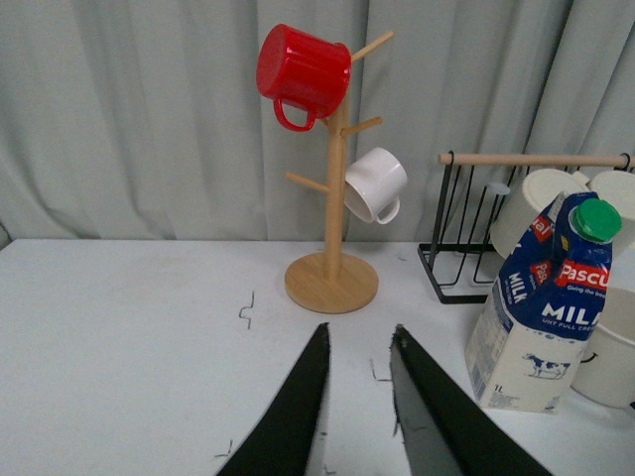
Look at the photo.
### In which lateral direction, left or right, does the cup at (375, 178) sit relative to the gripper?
right

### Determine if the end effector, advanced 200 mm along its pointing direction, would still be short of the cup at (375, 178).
yep

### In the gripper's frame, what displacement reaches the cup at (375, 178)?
right 59 mm, down 96 mm and forward 360 mm

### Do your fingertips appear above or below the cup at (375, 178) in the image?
below

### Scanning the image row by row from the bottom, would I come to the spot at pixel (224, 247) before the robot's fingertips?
nope

